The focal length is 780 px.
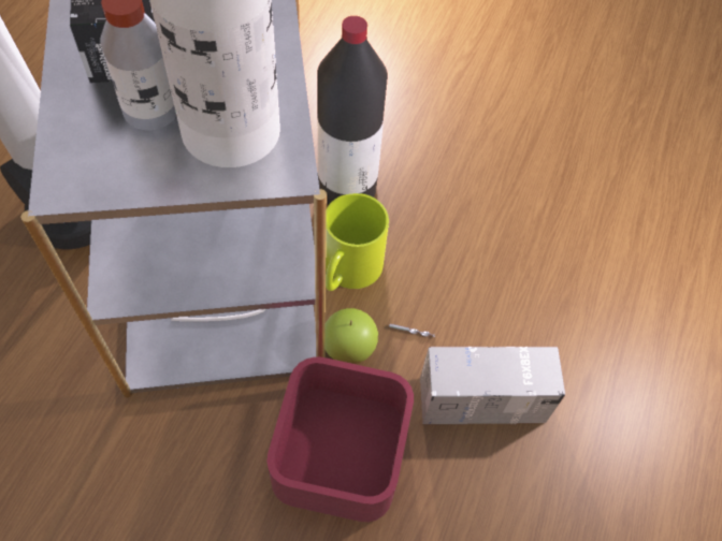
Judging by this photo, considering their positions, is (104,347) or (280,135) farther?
(104,347)

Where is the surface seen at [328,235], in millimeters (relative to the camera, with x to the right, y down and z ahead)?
(-42, -45, 1007)

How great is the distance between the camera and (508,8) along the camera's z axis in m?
1.392

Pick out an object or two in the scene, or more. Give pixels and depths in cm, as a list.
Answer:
- bin (340, 439): 97.0 cm
- box (491, 384): 91.7 cm
- bottle (136, 64): 64.3 cm

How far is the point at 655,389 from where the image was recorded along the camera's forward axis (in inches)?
40.38

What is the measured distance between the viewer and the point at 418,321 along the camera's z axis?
106.2 cm

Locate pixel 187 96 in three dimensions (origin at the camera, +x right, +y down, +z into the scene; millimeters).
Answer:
(-137, -138, 626)

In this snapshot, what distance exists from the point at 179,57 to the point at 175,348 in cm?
50.6

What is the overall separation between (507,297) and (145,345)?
0.488 metres

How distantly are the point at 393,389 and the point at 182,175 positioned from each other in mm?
398

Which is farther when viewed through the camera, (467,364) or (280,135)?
(467,364)

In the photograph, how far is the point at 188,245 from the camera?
2.861 ft

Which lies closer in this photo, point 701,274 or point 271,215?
point 271,215

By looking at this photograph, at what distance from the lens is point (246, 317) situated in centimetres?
103.8

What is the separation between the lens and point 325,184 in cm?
111.9

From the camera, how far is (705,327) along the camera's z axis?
1.076 meters

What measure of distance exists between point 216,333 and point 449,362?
310 mm

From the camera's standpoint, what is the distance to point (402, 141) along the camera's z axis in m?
1.223
